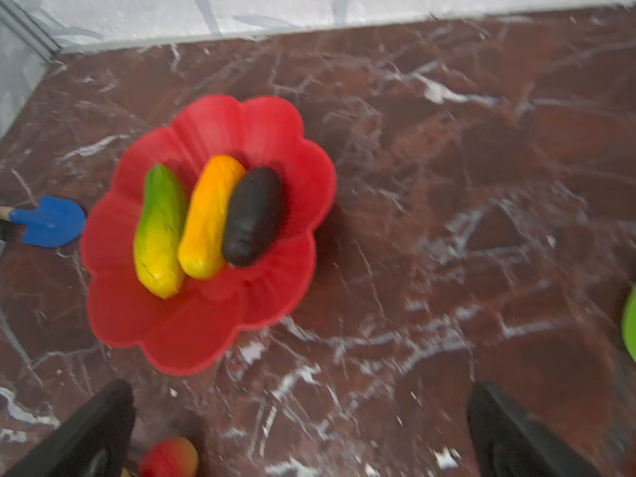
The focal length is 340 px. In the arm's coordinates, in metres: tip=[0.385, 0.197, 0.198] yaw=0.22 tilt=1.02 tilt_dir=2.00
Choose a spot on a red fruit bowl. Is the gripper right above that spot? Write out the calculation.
Red fruit bowl: pixel (239, 127)
Where the gripper would land: (374, 404)
Offset right in the image ≈ -0.110 m
Offset up in the image ≈ 0.244 m
Image right, in the arm's axes = (cos(yaw), sin(yaw)) = (cos(0.22), sin(0.22)) = (0.976, 0.218)
Image up, in the arm's axes = (-sin(yaw), cos(yaw)) = (-0.218, 0.976)
Move = offset right × image right + offset up × image up = -0.110 × (0.976, 0.218) + 0.244 × (-0.218, 0.976) = (-0.161, 0.214) m
Target = tip + move = (0.385, 0.197) + (-0.161, 0.214) = (0.224, 0.411) m
Distance to move = √((-0.161)² + 0.214²) = 0.268 m
Lined up (within 0.02 m)? 0.268 ≥ 0.02, so no
